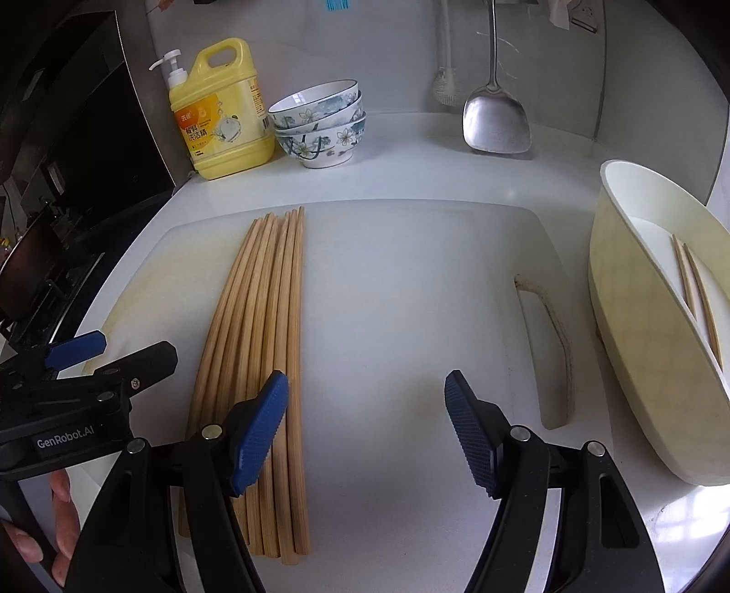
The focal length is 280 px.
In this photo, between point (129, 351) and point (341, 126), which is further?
point (341, 126)

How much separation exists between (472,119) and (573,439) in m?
0.351

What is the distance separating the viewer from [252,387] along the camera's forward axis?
12.8 centimetres

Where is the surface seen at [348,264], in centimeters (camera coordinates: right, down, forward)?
(-1.2, -3.0, 18.1)

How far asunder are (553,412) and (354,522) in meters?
0.105

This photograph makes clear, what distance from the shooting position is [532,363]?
0.125 m

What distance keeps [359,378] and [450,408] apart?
4.7 centimetres

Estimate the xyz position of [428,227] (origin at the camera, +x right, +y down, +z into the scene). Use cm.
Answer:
(4.5, -6.1, 19.7)

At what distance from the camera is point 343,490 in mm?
101

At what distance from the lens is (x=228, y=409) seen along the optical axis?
122 mm

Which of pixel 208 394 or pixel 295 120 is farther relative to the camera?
pixel 295 120

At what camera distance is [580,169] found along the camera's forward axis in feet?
0.948

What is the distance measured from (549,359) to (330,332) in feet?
0.398

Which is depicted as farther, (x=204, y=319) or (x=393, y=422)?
(x=204, y=319)

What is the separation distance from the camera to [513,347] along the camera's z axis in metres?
0.132

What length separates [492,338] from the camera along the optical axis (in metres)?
0.137

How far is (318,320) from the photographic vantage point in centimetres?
15.6
